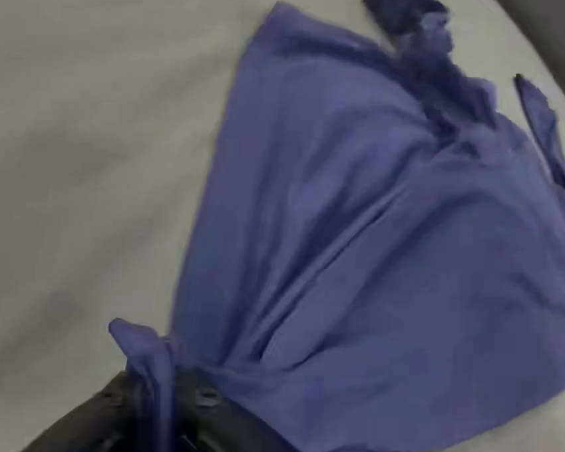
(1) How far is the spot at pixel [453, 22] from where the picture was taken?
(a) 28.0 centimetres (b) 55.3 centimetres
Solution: b
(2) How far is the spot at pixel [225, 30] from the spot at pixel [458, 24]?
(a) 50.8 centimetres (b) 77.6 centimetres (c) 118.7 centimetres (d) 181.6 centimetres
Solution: a
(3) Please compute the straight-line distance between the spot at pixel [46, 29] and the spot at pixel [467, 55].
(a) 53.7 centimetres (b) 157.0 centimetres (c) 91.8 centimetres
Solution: a
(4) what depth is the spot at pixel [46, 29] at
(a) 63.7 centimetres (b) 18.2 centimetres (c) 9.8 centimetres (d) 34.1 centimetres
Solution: b
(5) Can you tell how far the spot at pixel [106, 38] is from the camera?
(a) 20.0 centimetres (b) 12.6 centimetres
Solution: a
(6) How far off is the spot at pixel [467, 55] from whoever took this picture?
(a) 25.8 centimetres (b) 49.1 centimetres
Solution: b
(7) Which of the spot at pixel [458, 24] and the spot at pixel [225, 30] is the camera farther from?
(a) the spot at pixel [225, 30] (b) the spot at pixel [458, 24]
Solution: b
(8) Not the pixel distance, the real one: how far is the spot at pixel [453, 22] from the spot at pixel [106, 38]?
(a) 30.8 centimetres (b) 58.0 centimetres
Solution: b
